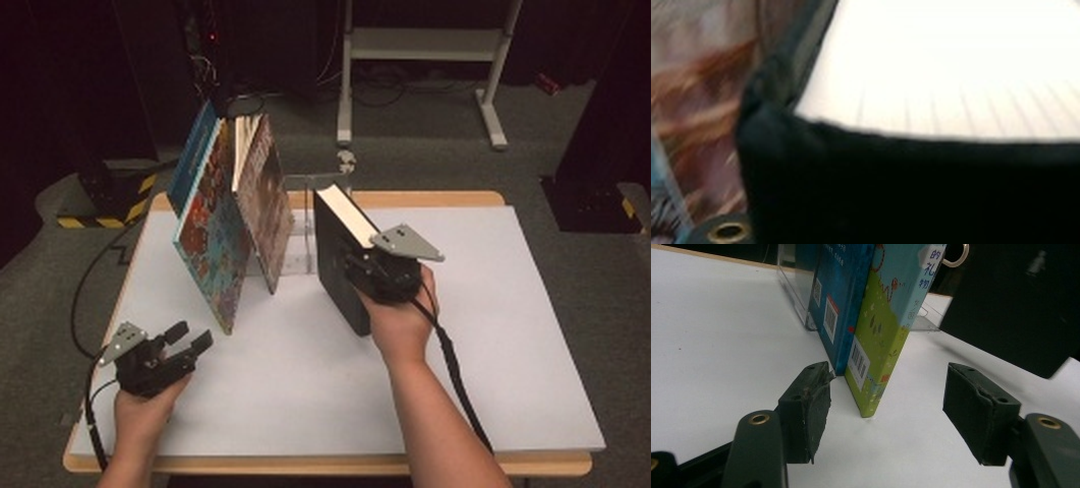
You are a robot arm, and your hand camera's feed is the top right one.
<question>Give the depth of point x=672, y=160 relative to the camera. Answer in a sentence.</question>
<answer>The range from the camera to point x=672, y=160 is 23.4 cm.</answer>
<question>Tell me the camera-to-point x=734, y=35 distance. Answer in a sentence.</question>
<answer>Point x=734, y=35 lies at roughly 25.0 cm from the camera.</answer>
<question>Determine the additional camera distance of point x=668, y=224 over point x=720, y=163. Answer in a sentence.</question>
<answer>From the viewpoint, point x=668, y=224 is farther than point x=720, y=163 by approximately 5.9 cm.</answer>
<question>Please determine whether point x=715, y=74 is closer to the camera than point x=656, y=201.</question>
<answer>yes</answer>
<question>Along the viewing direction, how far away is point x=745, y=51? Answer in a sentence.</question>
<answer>The estimated depth of point x=745, y=51 from the camera is 25.7 cm.</answer>
